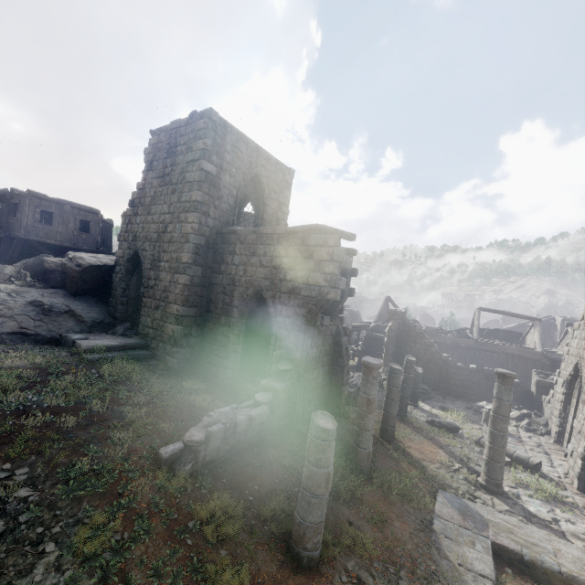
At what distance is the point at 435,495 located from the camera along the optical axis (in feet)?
28.4

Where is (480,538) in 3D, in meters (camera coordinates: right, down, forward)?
(4.55, 5.96, 7.08)

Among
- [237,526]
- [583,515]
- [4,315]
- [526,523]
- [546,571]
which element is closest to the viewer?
[237,526]

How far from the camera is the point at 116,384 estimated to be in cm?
906

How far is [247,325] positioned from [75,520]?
10185 millimetres

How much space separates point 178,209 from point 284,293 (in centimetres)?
601

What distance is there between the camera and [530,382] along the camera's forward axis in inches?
939

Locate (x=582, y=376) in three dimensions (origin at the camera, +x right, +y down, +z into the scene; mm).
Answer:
(12681, 3655, 12781)

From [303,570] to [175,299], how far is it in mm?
9477

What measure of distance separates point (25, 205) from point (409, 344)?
28505 mm

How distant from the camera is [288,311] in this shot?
33.0ft

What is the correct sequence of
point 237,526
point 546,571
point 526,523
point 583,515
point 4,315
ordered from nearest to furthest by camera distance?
point 237,526 < point 546,571 < point 526,523 < point 583,515 < point 4,315

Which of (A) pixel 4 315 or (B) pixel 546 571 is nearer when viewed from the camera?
(B) pixel 546 571

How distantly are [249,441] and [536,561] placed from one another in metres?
7.14

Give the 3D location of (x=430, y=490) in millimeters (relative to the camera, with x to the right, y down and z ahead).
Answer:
(4141, 5957, 8805)

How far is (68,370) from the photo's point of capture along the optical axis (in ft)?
29.9

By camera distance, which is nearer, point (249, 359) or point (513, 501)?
point (513, 501)

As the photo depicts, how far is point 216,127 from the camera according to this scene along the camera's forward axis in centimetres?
1186

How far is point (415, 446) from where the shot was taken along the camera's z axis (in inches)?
457

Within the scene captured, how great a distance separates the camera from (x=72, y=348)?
35.6ft

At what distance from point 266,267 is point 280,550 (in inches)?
309

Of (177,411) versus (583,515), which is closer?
(177,411)

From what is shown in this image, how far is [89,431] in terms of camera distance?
6562 mm
